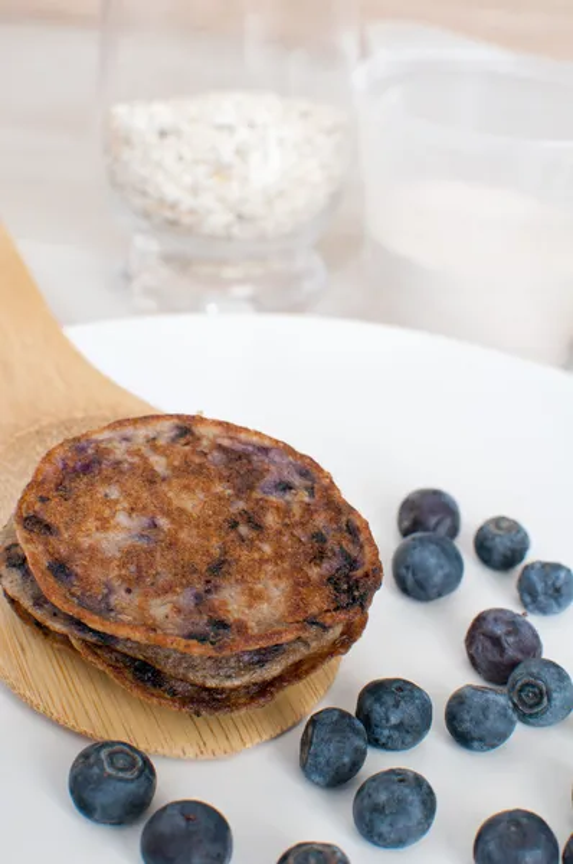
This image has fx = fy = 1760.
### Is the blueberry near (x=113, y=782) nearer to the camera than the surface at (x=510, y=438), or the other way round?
the blueberry near (x=113, y=782)

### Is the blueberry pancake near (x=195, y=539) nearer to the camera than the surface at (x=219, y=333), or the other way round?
the blueberry pancake near (x=195, y=539)

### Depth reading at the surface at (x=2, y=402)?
38.7 centimeters

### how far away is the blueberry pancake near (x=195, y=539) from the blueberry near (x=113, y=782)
5.4 centimeters

